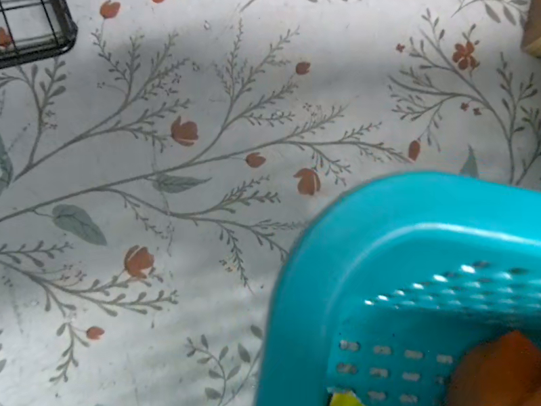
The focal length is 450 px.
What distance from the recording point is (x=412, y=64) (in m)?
0.21

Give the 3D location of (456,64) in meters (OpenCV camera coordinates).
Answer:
(0.089, -0.061, 0.216)

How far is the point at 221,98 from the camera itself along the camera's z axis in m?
0.20

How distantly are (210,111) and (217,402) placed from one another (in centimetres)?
11.4

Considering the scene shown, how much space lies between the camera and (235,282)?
0.19 m

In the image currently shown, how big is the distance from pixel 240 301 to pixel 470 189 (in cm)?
11.8

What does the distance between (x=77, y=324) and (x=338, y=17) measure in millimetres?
166

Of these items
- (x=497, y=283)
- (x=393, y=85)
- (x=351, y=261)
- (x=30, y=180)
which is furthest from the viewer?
(x=393, y=85)

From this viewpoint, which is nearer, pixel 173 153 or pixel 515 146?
pixel 173 153

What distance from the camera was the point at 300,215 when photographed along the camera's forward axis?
0.20 metres

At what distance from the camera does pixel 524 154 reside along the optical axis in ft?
0.71

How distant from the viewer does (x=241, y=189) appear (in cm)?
19.6

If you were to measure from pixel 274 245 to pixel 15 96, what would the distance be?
0.12 m

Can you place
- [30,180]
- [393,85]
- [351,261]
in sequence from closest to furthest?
[351,261] < [30,180] < [393,85]

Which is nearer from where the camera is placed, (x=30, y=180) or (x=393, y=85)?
(x=30, y=180)

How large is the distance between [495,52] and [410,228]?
16.8cm

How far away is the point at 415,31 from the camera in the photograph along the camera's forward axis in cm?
21.4

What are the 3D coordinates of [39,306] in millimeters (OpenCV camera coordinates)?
(-90, 38, 179)

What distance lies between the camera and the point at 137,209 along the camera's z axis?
0.19m

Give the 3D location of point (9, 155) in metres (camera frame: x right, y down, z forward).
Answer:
(-0.102, -0.017, 0.183)

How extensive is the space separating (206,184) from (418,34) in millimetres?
119

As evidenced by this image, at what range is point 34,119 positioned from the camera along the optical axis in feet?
0.61

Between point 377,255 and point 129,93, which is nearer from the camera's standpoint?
point 377,255
